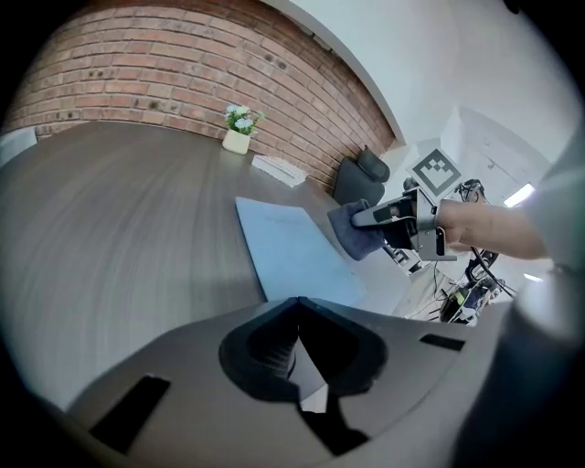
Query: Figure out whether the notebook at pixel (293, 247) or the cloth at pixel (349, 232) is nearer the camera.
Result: The notebook
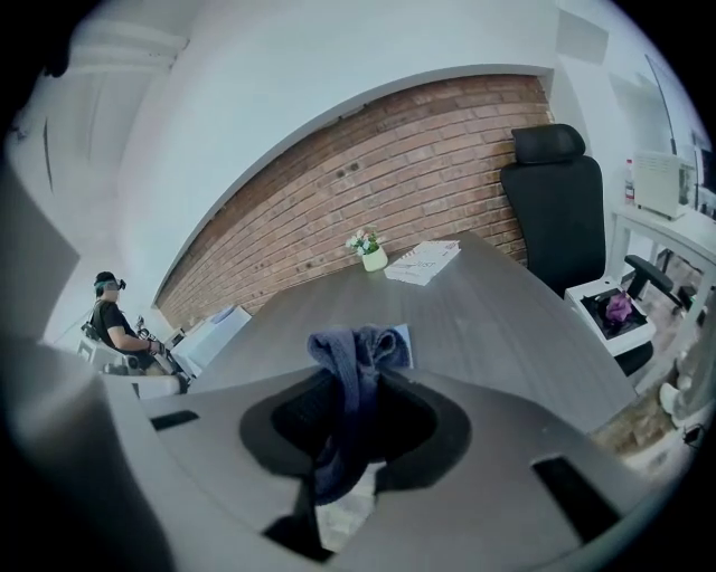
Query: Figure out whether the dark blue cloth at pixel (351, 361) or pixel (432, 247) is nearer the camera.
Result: The dark blue cloth at pixel (351, 361)
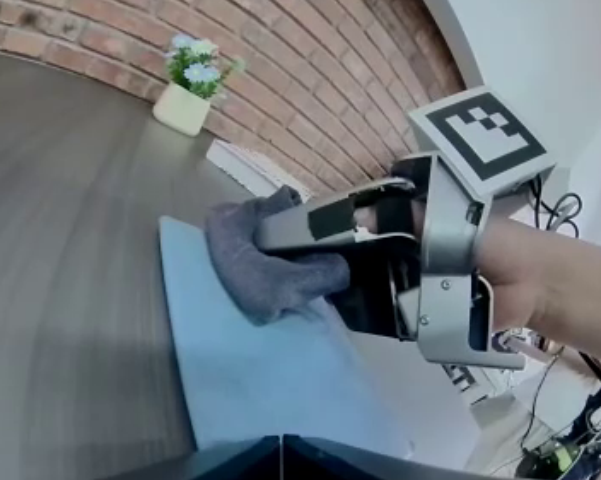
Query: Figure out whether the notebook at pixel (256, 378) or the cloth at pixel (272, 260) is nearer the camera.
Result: The notebook
